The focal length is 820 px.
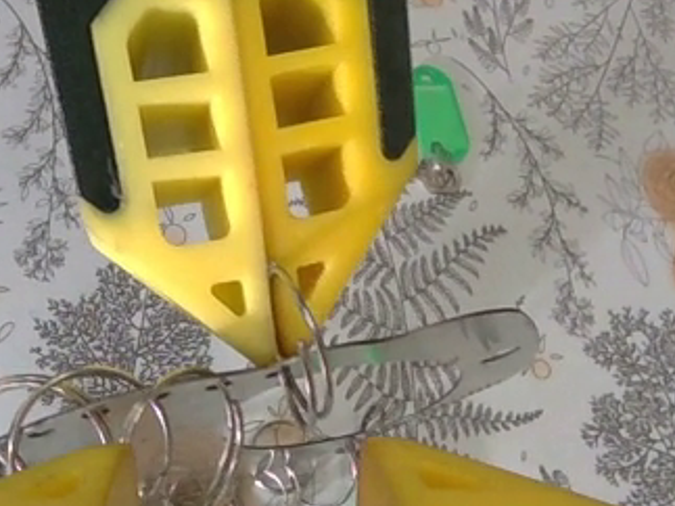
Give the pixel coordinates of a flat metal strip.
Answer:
(454, 348)

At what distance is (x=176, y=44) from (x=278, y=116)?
0.062 ft

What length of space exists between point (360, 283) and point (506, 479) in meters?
0.23

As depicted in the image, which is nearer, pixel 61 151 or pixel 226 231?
pixel 226 231

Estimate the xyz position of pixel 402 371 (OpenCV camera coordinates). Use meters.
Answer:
(0.022, 0.041, 0.301)

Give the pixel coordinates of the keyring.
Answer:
(310, 358)

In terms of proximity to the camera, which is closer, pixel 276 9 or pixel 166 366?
pixel 276 9

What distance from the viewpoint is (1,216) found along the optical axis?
28.0 centimetres

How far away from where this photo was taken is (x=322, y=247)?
12.5cm

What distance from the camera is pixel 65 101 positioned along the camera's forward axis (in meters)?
0.11

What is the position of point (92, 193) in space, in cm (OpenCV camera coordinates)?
(-3.4, -0.8, 11.1)

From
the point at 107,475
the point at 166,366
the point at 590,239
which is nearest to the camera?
the point at 107,475

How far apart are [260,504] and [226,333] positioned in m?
0.16

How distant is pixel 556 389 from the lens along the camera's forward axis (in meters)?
0.32

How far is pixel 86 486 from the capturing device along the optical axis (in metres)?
0.08

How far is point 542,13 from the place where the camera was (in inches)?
15.51

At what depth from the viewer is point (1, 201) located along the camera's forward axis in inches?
11.12

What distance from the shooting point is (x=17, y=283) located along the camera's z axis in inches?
10.77

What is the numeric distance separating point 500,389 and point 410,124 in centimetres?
20.3
